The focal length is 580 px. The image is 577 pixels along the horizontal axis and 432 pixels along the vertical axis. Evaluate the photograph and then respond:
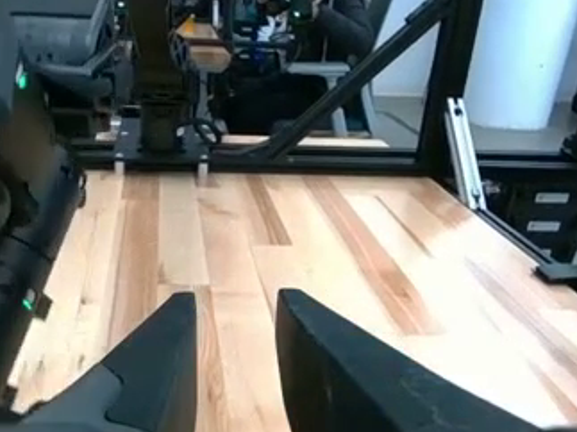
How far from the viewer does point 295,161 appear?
2.574ft

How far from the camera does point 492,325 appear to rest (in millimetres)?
484

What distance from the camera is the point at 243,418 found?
34.8 cm

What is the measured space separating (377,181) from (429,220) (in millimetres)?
125

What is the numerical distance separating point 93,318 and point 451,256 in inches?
13.90

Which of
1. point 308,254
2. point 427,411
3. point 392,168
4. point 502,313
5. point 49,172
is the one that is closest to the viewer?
point 427,411

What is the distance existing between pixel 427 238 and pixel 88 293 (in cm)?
35.8

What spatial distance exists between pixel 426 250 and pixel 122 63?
0.408 m

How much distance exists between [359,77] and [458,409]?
73.5 cm

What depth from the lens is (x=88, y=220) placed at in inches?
23.01

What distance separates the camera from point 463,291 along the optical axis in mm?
533

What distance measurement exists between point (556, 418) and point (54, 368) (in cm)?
32.0

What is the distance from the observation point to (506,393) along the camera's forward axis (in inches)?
15.97

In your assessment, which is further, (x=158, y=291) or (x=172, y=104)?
(x=172, y=104)

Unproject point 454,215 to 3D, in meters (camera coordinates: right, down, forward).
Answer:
(0.187, -0.001, 0.707)

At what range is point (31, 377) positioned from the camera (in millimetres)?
351

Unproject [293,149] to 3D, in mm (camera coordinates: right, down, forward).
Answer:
(4, -93, 820)

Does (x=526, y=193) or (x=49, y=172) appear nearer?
(x=49, y=172)

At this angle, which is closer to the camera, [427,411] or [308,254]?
[427,411]

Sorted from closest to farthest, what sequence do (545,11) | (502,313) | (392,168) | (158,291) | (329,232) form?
(158,291), (502,313), (329,232), (392,168), (545,11)

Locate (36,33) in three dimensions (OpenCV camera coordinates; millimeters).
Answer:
(-118, -87, 257)

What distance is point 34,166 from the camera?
0.707 feet

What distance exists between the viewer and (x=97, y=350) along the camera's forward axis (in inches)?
15.23
